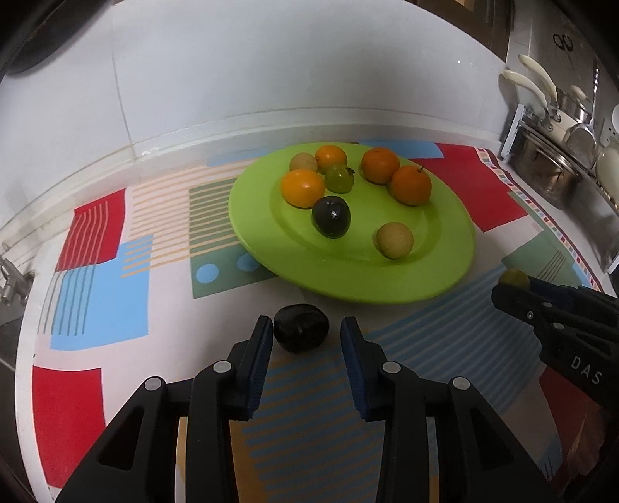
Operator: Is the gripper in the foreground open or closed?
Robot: The gripper in the foreground is open.
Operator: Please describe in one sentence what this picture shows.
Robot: A black robotic gripper is positioned over a dark round object on a colourful patterned cloth, with a green plate of assorted small round fruit-like items behind it and kitchenware to the right.
Operator: Is the dark fruit at pixel (330, 216) more in the foreground than point (453, 99)?
Robot: Yes
Operator: Tell me how far into the scene point (147, 155) sits, measured from the camera. I need it in cm.
Robot: 20.1
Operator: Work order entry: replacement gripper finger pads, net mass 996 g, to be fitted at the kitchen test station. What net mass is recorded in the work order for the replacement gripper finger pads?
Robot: The recorded net mass is 996 g.
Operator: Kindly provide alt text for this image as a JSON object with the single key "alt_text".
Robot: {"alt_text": "Black robotic gripper above a colourful patterned cloth, facing a green plate of small round fruit-like items"}
Operator: What's the depth to the green plate at pixel (445, 271) in cm?
Robot: 14.5
Operator: In the actual world, point (322, 334) is how far from the green plate at pixel (445, 271) in cm?
Robot: 9.8
